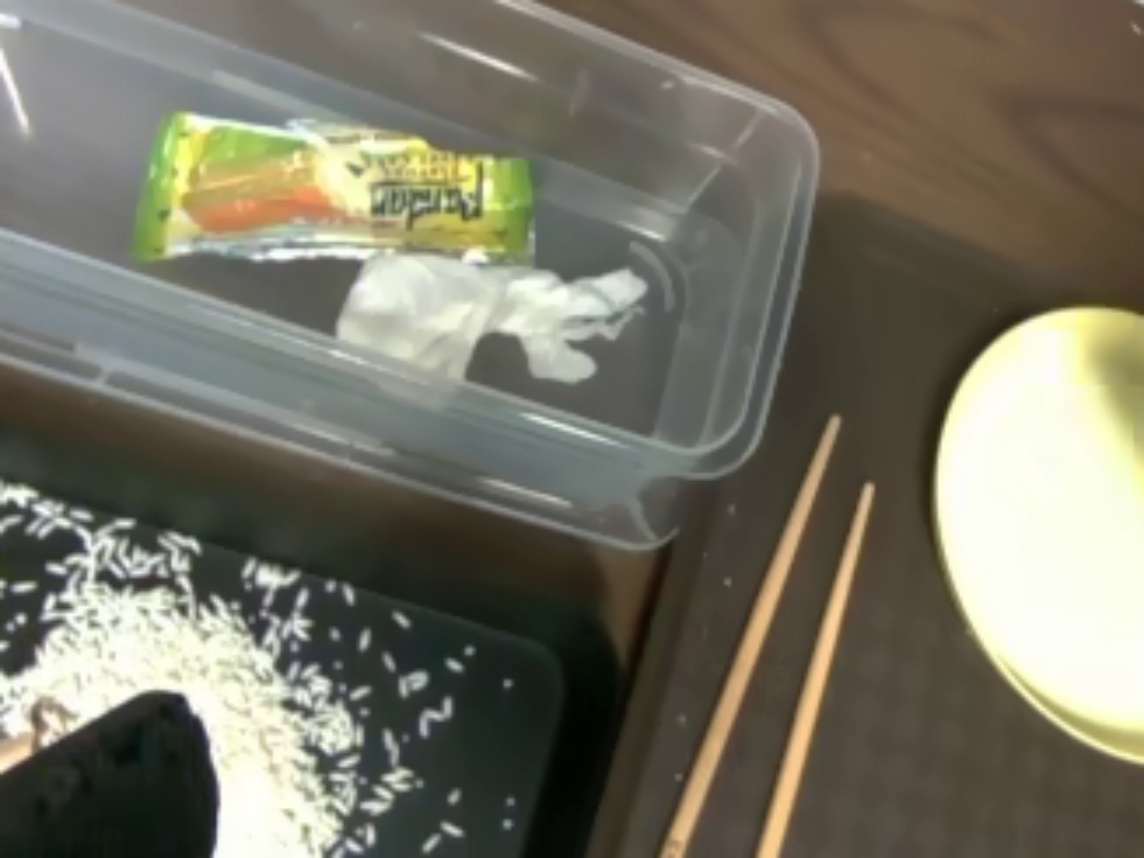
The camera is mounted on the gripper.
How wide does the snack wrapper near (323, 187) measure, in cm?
Around 5.0 cm.

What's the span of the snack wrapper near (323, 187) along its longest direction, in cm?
Around 13.3 cm.

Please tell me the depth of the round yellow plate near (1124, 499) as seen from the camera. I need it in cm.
Around 48.0 cm.

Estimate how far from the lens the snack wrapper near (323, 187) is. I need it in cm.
Around 41.0 cm.

